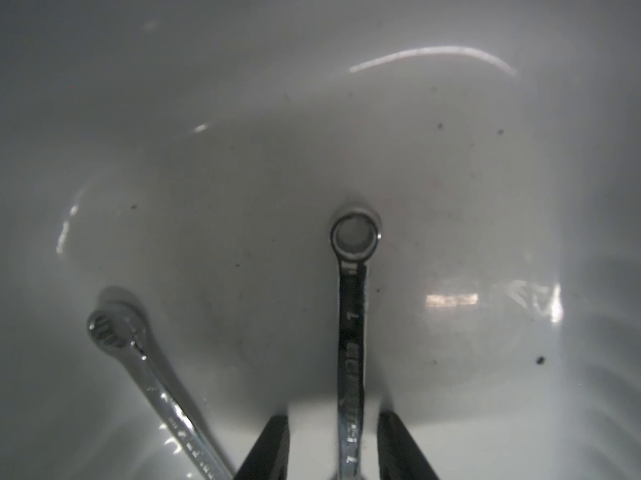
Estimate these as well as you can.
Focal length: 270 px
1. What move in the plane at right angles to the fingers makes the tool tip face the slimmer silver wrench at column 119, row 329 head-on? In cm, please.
Left: 6.3 centimetres / up: 3.5 centimetres.
